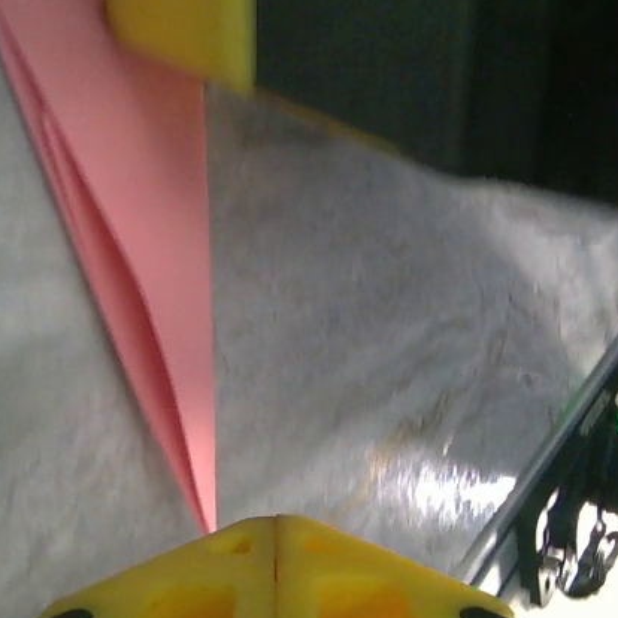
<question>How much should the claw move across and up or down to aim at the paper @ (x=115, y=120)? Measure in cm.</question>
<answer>3.1 cm left and 5.9 cm up</answer>
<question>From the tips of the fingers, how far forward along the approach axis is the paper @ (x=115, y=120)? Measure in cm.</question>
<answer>5.1 cm</answer>
